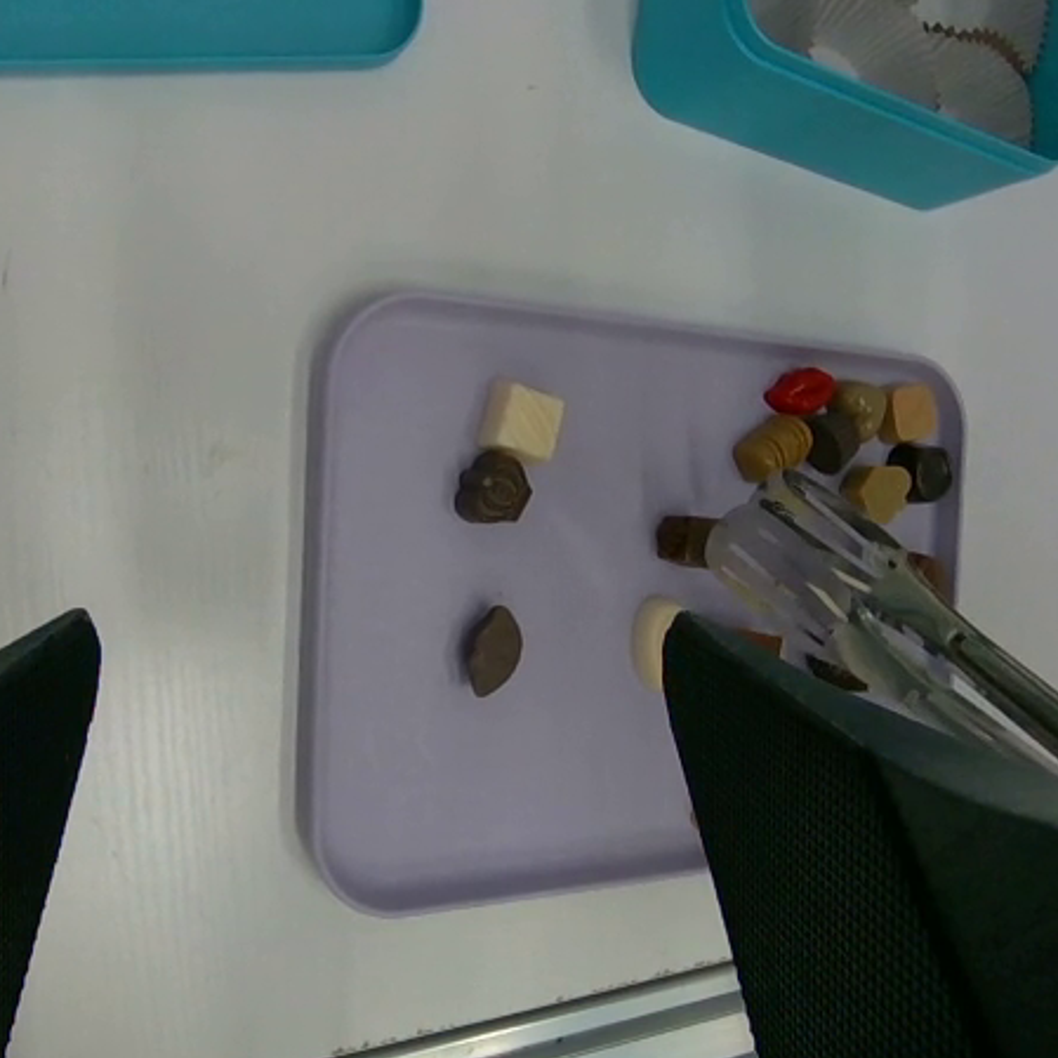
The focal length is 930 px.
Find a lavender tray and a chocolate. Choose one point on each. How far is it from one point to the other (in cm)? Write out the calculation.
Lavender tray: at (399, 762), depth ≈ 33.4 cm
Chocolate: at (493, 646), depth ≈ 33.3 cm
Offset in the image plane ≈ 5.4 cm
Depth offset = 33.4 − 33.3 = 0.1 cm
Total distance = √(offset in the image plane² + depth offset²) = √(5.4² + 0.1²) = 5.4 cm
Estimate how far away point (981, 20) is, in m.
0.396
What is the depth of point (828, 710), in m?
0.102
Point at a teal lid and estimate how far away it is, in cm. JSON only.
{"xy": [118, 5], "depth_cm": 29.0}
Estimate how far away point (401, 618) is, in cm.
33.2
